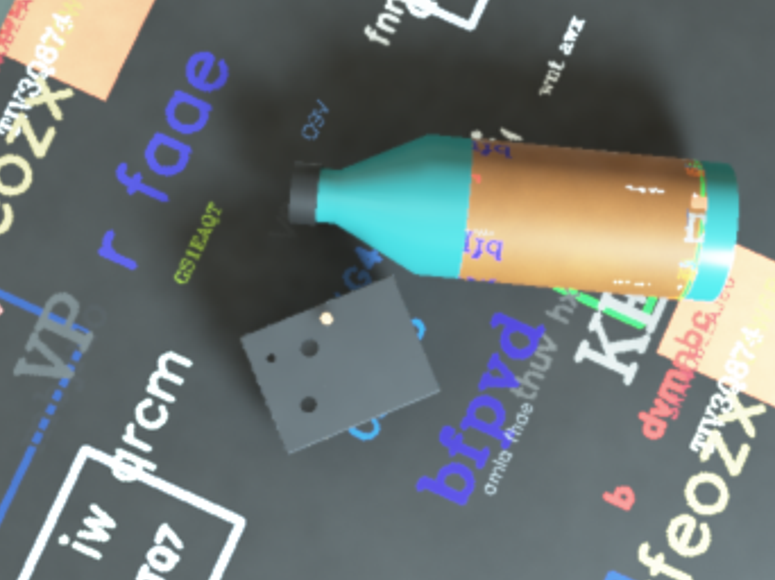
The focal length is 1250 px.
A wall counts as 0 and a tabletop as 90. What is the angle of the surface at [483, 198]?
around 90°
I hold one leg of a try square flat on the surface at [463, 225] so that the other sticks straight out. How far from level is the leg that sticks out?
around 67°
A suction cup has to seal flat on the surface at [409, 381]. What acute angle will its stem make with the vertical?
around 0°
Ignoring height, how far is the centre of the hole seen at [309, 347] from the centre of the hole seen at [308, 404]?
around 3cm
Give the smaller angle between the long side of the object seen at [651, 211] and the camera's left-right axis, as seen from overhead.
around 5°
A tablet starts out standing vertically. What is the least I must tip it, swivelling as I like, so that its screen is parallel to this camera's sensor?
around 84°
